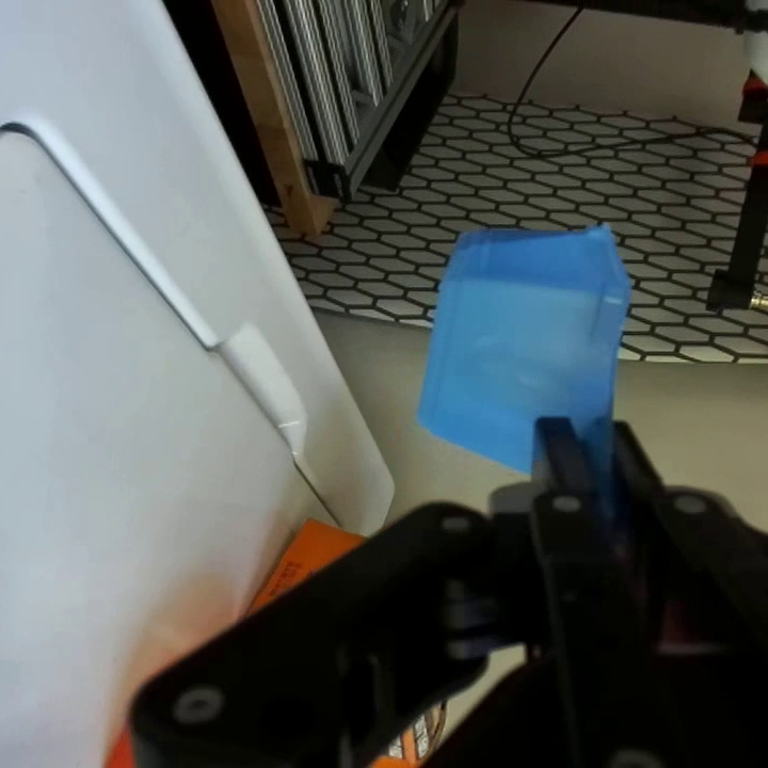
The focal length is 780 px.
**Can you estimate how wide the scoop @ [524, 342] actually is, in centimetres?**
Maybe 4.4 centimetres.

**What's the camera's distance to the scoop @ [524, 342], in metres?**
The scoop @ [524, 342] sits about 0.177 metres away.

